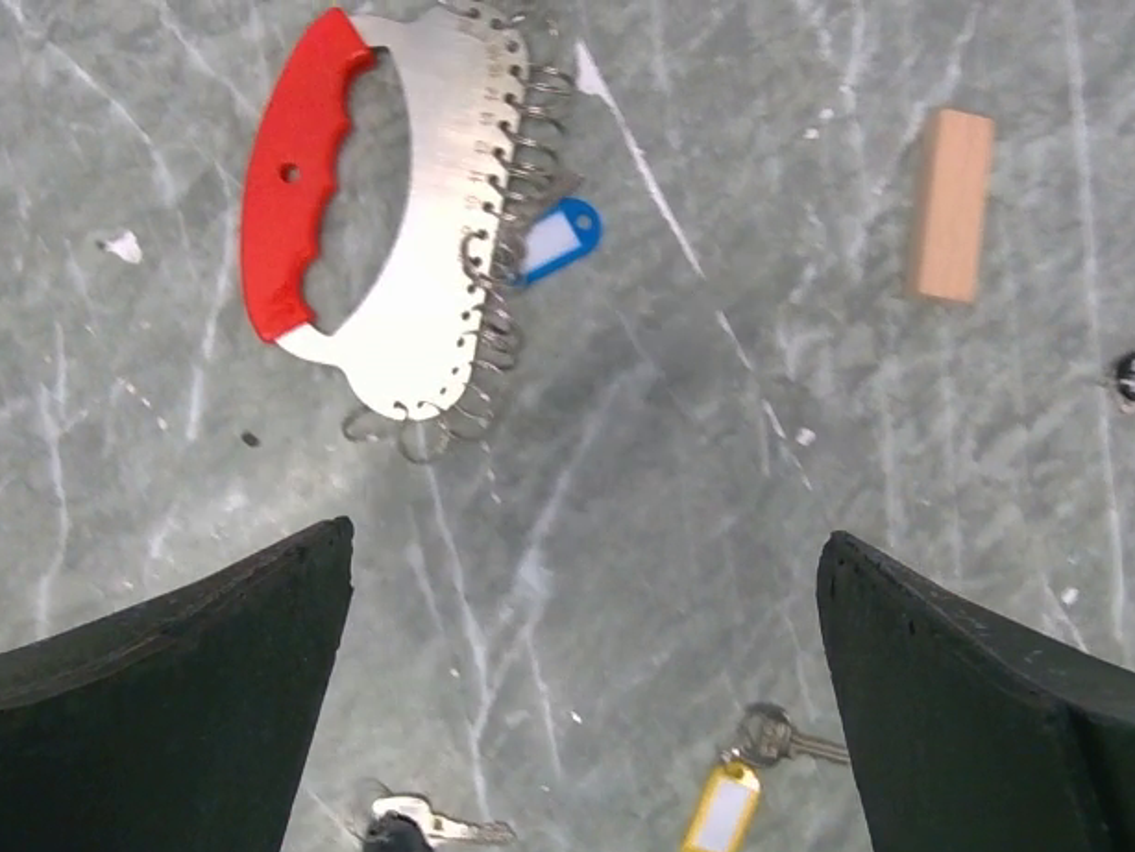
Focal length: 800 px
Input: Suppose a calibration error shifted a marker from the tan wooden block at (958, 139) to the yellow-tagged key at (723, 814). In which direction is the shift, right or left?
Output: Left.
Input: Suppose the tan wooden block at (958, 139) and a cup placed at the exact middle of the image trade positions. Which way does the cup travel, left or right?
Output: Right.
